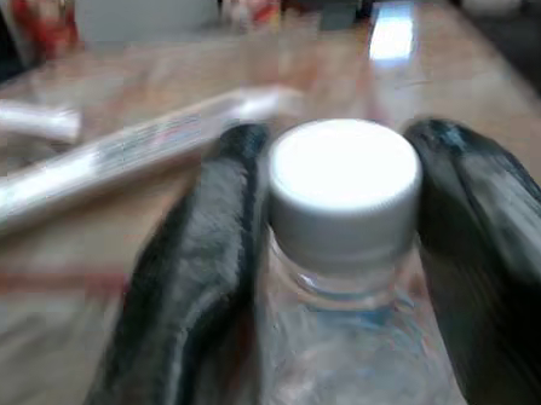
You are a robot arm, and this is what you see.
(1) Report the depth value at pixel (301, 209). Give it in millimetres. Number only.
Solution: 80
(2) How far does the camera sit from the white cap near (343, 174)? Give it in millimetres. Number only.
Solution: 82
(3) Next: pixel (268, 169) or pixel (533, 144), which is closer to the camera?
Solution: pixel (268, 169)
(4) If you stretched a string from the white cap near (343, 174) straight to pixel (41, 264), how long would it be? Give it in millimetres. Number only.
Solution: 286
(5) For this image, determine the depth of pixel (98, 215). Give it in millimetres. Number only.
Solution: 356
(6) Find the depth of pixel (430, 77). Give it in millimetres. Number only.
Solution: 501
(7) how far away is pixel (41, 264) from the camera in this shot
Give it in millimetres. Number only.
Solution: 317
